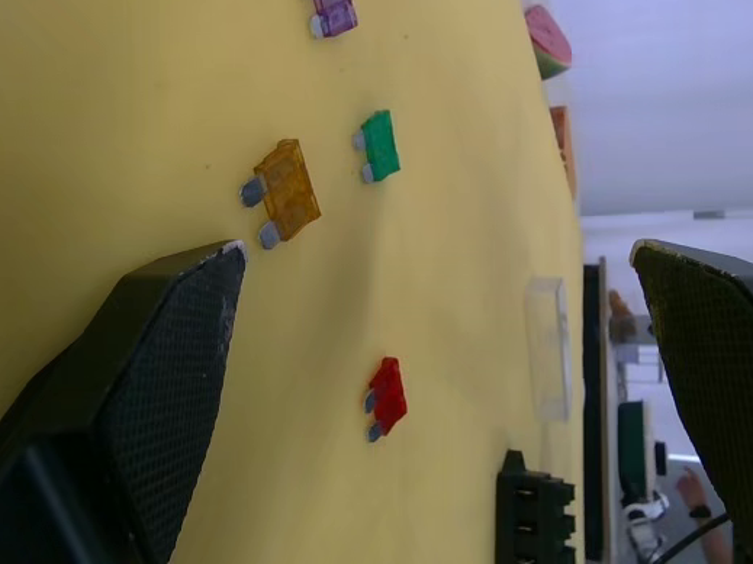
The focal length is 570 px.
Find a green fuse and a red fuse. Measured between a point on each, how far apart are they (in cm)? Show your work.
Green fuse: at (375, 137), depth: about 16.0 cm
Red fuse: at (383, 400), depth: about 15.6 cm
Difference across the image: about 7.3 cm
Depth difference = 16.0 - 15.6 = 0.4 cm
Straight-line distance = sqrt(difference across the image^2 + depth difference^2) = sqrt(7.3^2 + 0.4^2) = 7.3 cm
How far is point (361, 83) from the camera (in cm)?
16.2
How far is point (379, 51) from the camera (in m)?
0.175
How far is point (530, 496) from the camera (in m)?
0.276
